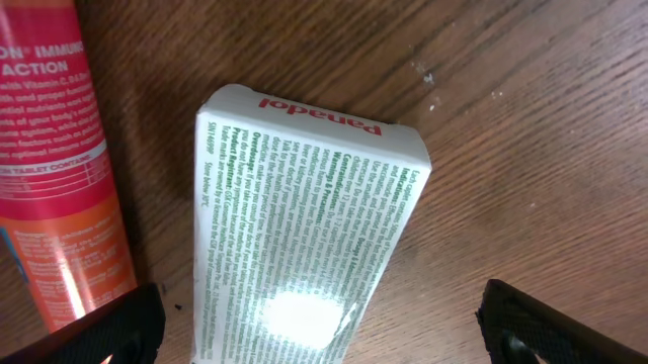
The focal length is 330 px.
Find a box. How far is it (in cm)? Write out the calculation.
Location: (303, 264)
Edge pixels: (194, 224), (402, 227)
Size in the image = sqrt((402 - 194)^2 + (227 - 224)^2) = 208 px
Actual size: about 5.0 cm
Distance = focal length * actual size / size in the image = 330 * 5.0 / 208 = 7.9 cm
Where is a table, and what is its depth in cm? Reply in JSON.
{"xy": [527, 120], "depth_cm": 9.0}
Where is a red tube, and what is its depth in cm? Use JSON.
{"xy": [61, 173], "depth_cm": 7.9}
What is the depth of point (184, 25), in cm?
8.4
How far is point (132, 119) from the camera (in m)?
0.097
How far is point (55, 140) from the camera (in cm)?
7.5
